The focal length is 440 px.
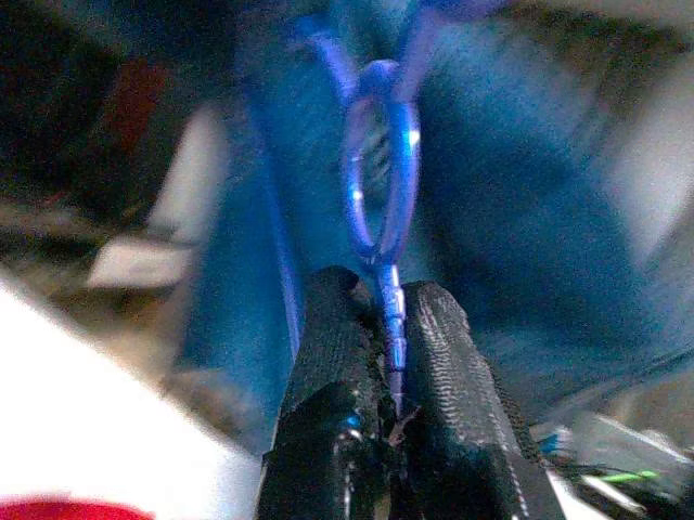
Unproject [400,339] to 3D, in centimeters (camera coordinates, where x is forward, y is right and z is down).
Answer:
(7.0, 0.9, 1.3)

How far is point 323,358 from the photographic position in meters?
0.064

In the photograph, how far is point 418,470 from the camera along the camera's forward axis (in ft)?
0.186

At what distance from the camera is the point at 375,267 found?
0.085m

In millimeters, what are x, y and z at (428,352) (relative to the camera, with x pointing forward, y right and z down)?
(66, 13, 14)

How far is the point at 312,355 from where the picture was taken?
0.212ft

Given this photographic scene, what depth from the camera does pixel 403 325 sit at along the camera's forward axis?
0.073 m

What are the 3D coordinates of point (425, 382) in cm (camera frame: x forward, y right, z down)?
(6.2, 1.2, 1.7)

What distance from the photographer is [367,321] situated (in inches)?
2.87

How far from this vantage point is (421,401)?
61 mm

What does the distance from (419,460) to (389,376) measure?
13 mm

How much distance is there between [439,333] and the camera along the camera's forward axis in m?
0.070

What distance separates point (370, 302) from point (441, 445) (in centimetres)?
2.7

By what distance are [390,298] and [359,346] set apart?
1.2cm

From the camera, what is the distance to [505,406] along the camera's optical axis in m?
0.060
